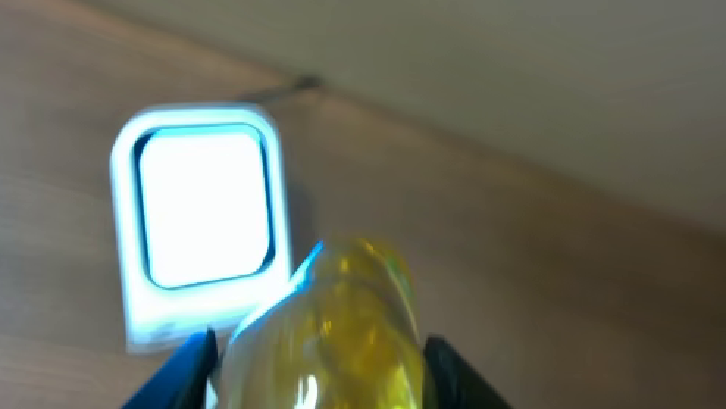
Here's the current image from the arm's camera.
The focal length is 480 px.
The distance between the lens and pixel column 207, row 275 is 9.9 inches.
Looking at pixel column 503, row 91 and pixel column 63, row 267, the one further back is pixel column 503, row 91.
The distance of pixel column 52, row 243 from pixel column 63, row 267 is about 0.6 inches.
Taking depth into account, pixel column 207, row 275 and pixel column 326, row 25 are 7.7 inches apart.
Seen from the camera, pixel column 601, row 25 lies at a depth of 12.3 inches.
The distance between the camera and pixel column 52, row 243 comes out to 10.9 inches.
